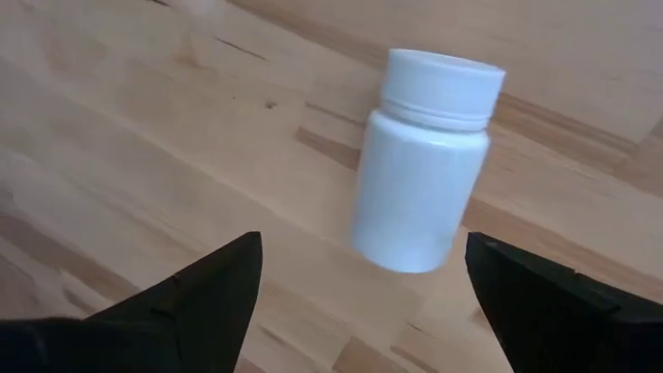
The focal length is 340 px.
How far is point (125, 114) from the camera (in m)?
0.194
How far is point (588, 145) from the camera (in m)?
0.114
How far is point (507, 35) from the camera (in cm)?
11.1
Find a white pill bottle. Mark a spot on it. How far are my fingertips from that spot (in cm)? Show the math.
Where the fingertips would meet: pixel (370, 244), depth ≈ 10.9 cm
White pill bottle: pixel (425, 165), depth ≈ 10.0 cm
Forward = object depth − fingertip depth = 10.0 − 10.9 = -0.9 cm
Right of the fingertips ≈ 1.6 cm
Down from the fingertips ≈ -2.5 cm
Straight-line distance = √(forward² + right² + down²) = √((-0.9)² + 1.6² + (-2.5)²) = 3.1 cm
